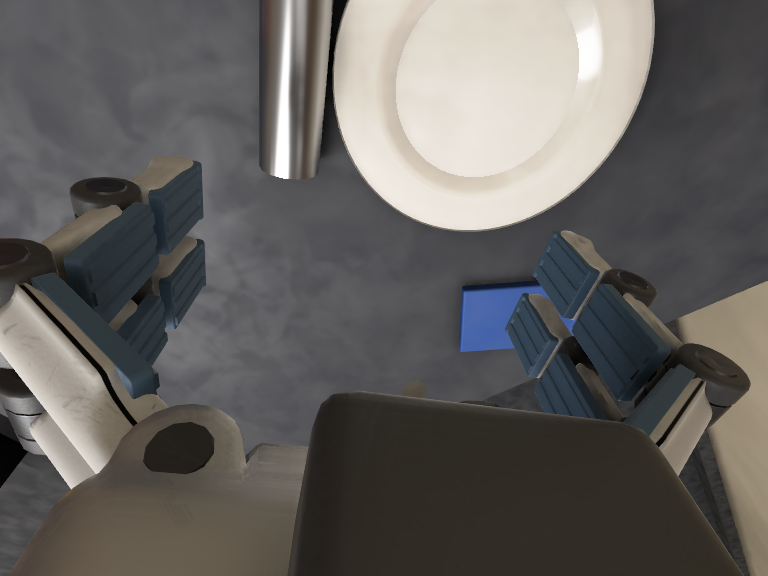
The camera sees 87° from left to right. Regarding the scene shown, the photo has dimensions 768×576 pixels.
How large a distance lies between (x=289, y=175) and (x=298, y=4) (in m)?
0.074

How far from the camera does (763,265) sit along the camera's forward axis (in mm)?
290

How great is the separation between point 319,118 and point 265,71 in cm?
3.1

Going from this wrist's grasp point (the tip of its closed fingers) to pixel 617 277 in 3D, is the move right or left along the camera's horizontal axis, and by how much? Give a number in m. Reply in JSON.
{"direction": "right", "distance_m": 0.072}

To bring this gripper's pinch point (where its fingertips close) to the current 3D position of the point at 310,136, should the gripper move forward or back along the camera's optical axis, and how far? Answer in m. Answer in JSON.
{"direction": "forward", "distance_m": 0.054}

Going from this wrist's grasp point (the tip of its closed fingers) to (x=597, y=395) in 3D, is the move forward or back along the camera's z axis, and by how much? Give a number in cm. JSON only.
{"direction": "back", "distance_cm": 2.9}

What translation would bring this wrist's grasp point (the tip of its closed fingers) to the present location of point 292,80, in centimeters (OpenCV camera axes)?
(-3.8, -8.3, 3.5)

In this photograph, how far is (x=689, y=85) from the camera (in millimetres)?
220

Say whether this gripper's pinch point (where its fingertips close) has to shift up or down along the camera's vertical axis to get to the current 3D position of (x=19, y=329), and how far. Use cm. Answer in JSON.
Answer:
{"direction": "down", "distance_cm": 1.8}

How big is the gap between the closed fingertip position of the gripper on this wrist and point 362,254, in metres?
0.126

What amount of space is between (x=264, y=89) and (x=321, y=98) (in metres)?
0.027

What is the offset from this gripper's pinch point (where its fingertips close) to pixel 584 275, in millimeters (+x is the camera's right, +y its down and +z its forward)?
(65, 8, -25)

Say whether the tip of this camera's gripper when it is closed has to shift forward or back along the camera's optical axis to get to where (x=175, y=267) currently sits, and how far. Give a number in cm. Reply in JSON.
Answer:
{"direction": "back", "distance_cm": 2.3}

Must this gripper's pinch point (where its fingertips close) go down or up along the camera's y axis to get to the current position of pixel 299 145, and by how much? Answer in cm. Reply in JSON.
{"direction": "up", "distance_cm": 5.9}

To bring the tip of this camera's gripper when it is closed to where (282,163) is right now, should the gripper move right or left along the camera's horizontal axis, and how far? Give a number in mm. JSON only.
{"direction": "left", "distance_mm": 48}

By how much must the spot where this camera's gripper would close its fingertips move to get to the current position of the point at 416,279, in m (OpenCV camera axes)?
(0.026, 0.005, 0.138)

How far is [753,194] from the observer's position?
25.8cm

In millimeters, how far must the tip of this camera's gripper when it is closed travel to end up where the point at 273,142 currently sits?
95

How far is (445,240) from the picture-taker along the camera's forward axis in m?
0.270

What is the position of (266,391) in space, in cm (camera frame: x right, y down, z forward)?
(-10.1, 8.9, 34.9)
